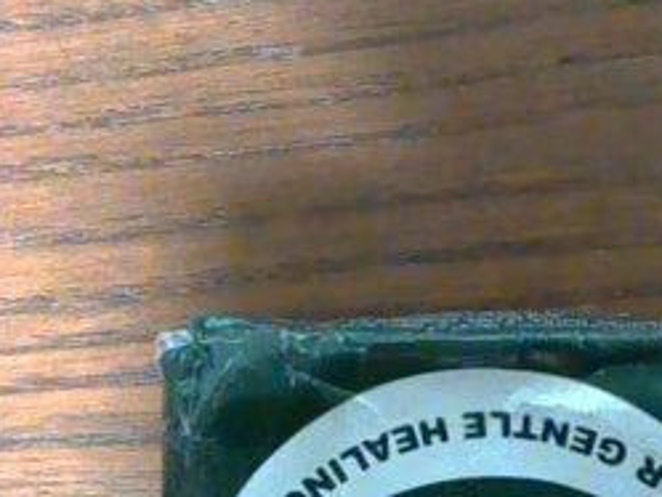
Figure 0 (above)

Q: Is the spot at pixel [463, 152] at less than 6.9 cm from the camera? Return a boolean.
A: false
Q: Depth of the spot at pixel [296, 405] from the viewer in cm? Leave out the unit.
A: 7.6
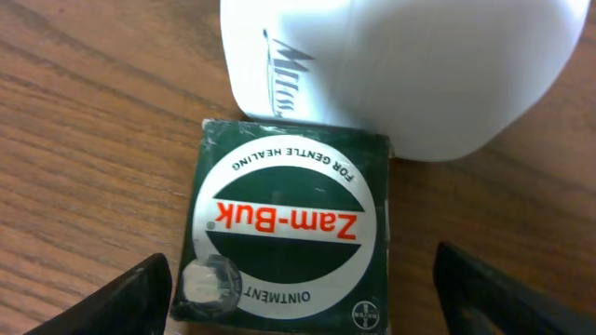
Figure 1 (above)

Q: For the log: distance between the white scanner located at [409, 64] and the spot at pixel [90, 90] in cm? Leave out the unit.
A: 12.8
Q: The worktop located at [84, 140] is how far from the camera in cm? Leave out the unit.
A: 12.2
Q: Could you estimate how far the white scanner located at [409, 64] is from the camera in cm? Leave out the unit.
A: 7.9
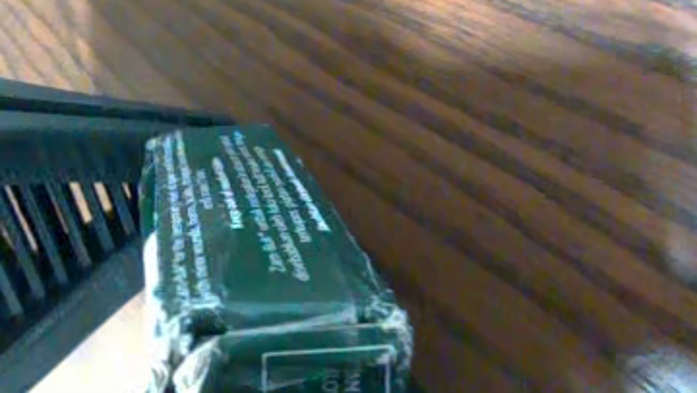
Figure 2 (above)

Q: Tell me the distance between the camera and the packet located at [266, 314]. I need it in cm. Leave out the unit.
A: 6.7
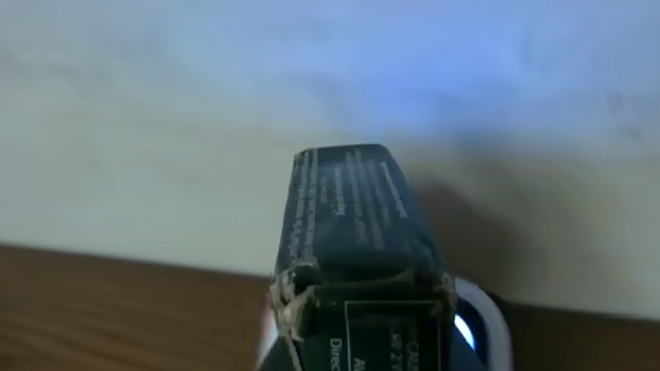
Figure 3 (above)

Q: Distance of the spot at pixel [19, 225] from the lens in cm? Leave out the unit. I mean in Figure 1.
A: 11.2
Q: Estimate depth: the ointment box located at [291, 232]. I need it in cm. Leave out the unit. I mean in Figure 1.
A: 8.9
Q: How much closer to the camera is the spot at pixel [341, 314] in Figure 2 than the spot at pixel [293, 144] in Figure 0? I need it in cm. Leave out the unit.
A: 3.8
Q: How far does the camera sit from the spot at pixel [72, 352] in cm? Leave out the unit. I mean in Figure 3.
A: 26.3
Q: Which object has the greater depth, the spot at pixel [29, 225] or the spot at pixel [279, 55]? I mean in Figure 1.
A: spot at pixel [29, 225]
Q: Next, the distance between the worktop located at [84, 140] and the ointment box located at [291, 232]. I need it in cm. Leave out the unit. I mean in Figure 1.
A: 9.6
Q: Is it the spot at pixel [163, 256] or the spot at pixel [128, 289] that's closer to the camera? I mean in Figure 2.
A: spot at pixel [163, 256]
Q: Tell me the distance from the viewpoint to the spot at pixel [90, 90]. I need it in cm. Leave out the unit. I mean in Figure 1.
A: 12.8
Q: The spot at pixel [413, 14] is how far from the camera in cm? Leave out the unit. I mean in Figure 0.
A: 10.5
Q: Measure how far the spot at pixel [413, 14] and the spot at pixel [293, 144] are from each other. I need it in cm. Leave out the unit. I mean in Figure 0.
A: 2.1
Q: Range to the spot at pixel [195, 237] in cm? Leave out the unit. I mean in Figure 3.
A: 26.8
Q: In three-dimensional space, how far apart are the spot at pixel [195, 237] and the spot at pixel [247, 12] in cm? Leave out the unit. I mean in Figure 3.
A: 14.8
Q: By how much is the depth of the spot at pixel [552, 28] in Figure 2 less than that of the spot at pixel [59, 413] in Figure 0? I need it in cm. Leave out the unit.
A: 3.4
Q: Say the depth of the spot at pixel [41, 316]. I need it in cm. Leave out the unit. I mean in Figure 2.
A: 10.5
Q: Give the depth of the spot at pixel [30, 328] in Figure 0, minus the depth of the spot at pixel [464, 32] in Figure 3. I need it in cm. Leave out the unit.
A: -3.6
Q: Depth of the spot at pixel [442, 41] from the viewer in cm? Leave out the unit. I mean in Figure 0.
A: 10.4
